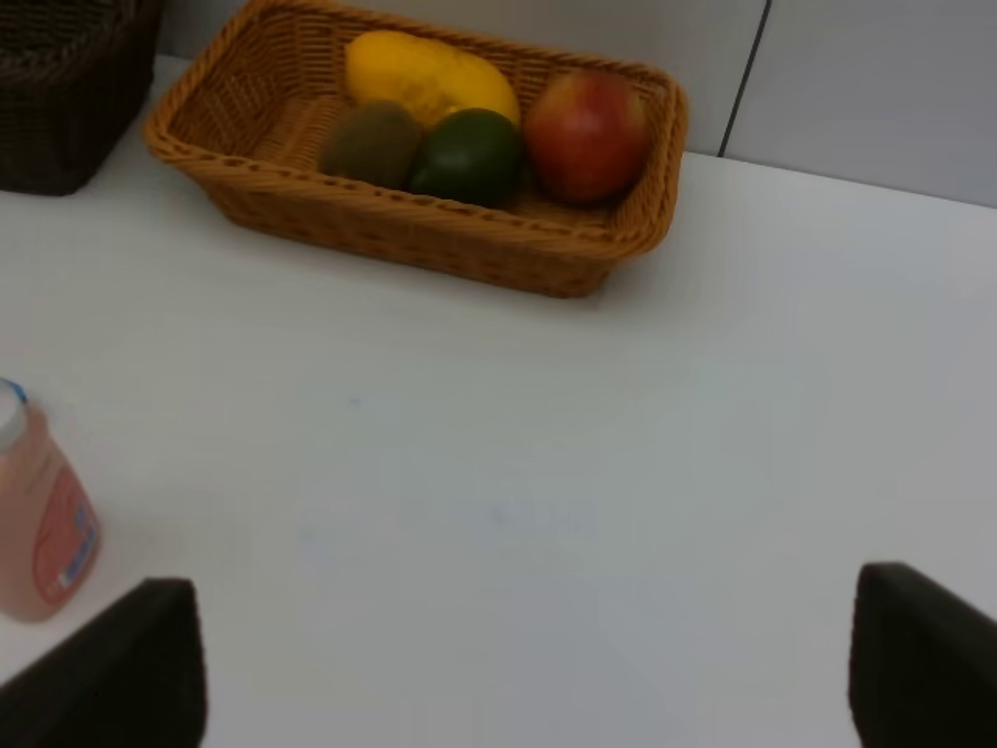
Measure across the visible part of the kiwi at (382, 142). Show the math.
True span ≈ 4.9 cm
Edges: (333, 132), (415, 150)
Apparent span = √((415 - 333)² + (150 - 132)²) = 84 px
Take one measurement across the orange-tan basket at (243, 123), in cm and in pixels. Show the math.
True span ≈ 30.1 cm
Edges: (168, 92), (675, 196)
Apparent span = √((675 - 168)² + (196 - 92)²) = 518 px
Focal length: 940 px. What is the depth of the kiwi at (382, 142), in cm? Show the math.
Depth = focal length · true span / apparent span = 940 · 4.9 / 84 = 54.8 cm
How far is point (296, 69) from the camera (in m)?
0.659
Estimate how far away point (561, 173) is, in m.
0.579
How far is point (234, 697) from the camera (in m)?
0.381
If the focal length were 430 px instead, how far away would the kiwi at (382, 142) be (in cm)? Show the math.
Depth = focal length · true span / apparent span = 430 · 4.9 / 84 = 25.1 cm
